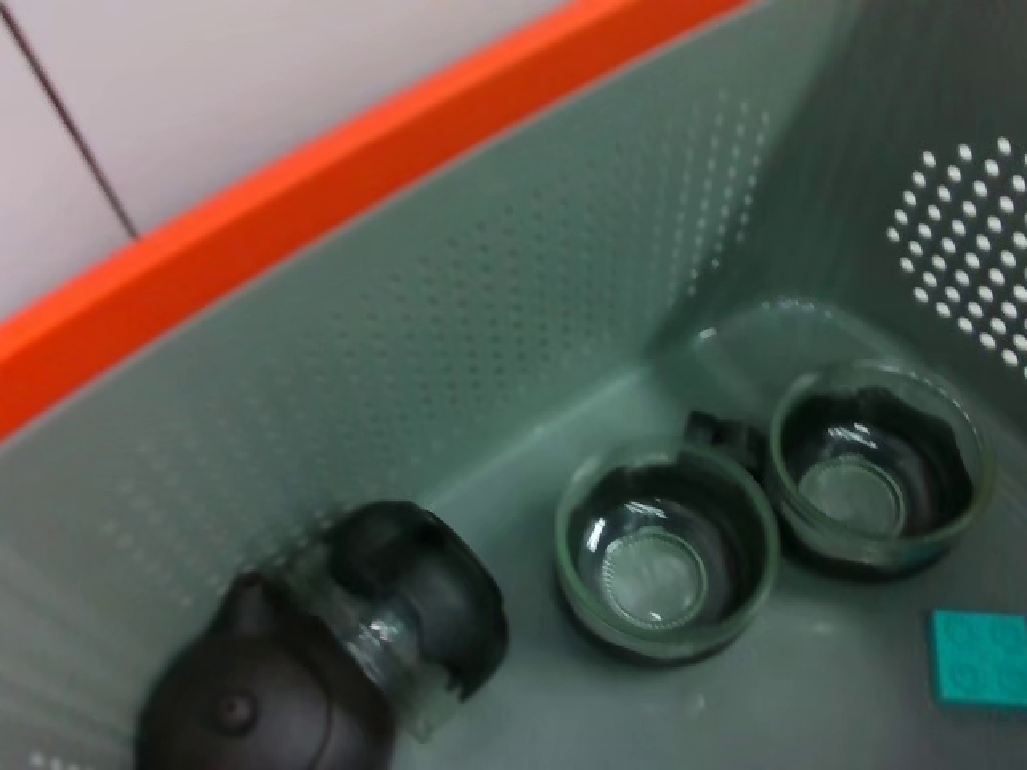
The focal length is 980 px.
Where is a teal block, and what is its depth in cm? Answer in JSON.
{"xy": [979, 656], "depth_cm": 33.9}
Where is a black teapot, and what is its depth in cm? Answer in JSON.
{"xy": [304, 674], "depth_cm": 30.7}
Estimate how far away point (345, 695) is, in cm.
30.7
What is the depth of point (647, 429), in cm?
39.9
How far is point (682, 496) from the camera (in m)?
0.360
